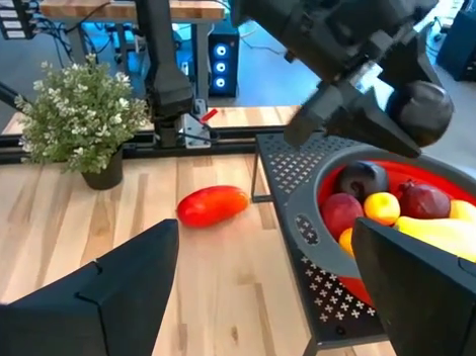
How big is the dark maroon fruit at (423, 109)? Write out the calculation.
True size ≈ 5.0 cm
Opposite edges: (403, 88), (445, 132)
Size in the image = √((445 - 403)² + (132 - 88)²) = 61 px
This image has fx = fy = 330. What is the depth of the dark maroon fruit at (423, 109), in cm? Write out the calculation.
Depth = focal length × true size / size in the image = 330 × 5.0 / 61 = 27.0 cm
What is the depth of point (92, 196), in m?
0.584
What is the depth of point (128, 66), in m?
2.642
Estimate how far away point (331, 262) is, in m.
0.257
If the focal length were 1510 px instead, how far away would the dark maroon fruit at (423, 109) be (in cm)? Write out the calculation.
Depth = focal length × true size / size in the image = 1510 × 5.0 / 61 = 123.8 cm
